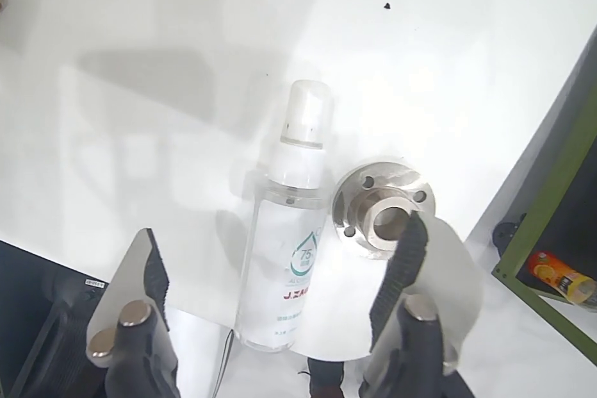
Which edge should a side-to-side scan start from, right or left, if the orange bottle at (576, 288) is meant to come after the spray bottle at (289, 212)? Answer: left
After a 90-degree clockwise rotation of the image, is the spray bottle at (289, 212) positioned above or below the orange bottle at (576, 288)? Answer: above
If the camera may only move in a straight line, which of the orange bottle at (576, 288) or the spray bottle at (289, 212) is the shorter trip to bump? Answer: the spray bottle
